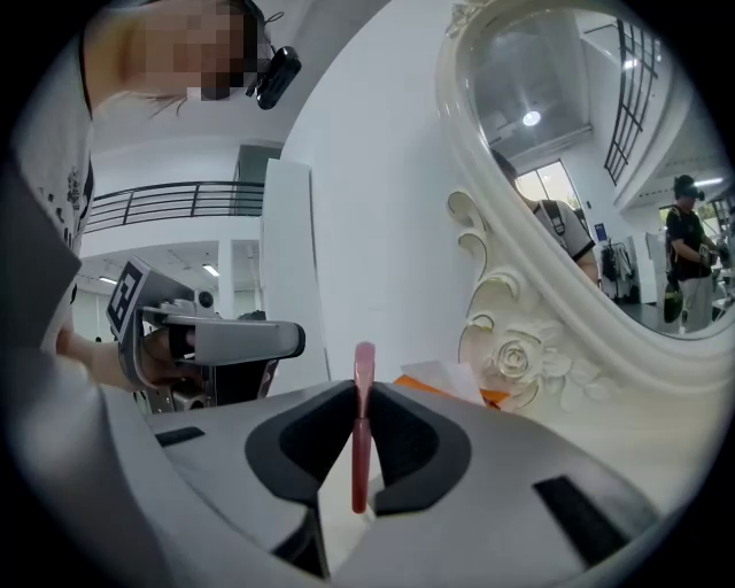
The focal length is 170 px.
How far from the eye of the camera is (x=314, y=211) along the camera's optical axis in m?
0.838

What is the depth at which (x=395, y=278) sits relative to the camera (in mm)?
386

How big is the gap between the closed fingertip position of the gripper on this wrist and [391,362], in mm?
344

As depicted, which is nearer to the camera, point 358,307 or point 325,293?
point 358,307

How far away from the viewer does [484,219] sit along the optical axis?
18.2 cm

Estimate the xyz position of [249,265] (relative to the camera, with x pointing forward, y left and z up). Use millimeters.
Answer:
(3352, 2586, 587)

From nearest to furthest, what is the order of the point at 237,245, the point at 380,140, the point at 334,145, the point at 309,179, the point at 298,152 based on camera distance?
the point at 380,140 → the point at 334,145 → the point at 309,179 → the point at 298,152 → the point at 237,245

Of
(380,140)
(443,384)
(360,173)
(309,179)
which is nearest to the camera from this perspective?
(443,384)

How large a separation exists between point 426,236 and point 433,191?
0.085 meters

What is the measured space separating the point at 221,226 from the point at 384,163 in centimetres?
341.2

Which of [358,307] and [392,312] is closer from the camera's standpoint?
[392,312]

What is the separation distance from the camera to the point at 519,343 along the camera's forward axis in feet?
0.505

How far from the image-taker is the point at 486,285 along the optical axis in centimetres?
19.1

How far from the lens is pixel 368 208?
1.489 ft

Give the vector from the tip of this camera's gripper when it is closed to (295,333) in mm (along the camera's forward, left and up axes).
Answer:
(9, 44, 24)

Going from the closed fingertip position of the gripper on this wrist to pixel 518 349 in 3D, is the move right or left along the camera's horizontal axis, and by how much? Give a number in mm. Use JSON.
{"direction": "right", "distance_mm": 177}

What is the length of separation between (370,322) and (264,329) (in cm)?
39.1

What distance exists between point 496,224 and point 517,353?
0.149m

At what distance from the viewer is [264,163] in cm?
300.4

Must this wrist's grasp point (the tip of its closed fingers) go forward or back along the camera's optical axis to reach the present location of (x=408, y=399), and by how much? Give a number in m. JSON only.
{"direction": "back", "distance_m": 0.025}

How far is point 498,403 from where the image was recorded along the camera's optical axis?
150mm

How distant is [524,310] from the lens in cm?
15.4

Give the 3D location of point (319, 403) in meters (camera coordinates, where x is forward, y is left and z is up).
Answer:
(0.074, 0.023, -0.054)

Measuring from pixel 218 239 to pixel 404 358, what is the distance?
3.491 meters

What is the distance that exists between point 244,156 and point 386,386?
4.919 metres

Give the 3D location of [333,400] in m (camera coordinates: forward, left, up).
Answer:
(0.082, 0.018, -0.057)

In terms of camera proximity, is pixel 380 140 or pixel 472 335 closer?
pixel 472 335
